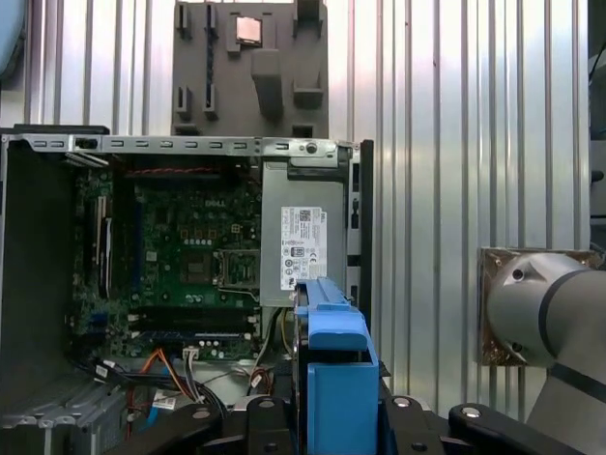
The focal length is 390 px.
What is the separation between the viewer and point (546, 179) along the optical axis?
1.751 ft

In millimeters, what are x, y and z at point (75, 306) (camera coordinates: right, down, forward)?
(-290, 101, 484)

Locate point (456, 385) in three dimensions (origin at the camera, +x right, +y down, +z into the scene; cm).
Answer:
(20.9, 21.6, 51.8)

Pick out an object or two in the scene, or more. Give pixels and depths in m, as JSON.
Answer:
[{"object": "disk", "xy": [338, 382], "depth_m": 0.114}, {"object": "motherboard", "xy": [189, 245], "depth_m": 0.494}]

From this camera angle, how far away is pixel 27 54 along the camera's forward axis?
20.40 inches

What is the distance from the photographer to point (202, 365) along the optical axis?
0.496 meters

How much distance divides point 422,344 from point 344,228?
0.256 metres

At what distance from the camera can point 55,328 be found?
0.447m

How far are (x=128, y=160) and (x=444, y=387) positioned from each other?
480mm

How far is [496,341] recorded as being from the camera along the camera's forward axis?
0.510 metres

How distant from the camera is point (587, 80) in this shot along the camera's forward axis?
0.543 meters

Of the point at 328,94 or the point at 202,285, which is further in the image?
the point at 328,94

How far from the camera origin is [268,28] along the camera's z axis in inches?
20.27

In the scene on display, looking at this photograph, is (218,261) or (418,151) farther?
(418,151)

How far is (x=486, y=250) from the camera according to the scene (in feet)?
1.699

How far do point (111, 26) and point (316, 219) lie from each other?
419 millimetres

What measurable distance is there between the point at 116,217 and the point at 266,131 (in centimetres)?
21.7
